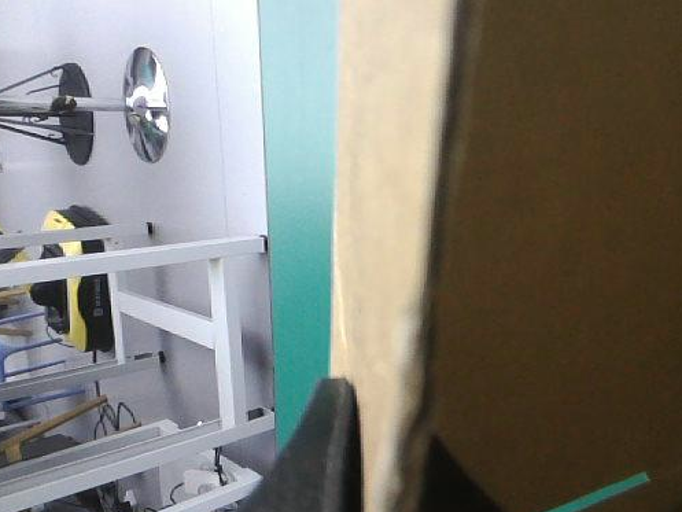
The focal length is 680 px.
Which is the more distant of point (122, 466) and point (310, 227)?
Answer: point (122, 466)
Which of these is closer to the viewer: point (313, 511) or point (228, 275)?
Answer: point (313, 511)
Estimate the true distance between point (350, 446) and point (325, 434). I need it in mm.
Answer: around 4 mm
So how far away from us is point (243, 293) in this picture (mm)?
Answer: around 2524 mm
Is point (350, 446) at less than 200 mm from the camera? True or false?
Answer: true
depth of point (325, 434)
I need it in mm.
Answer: around 95 mm
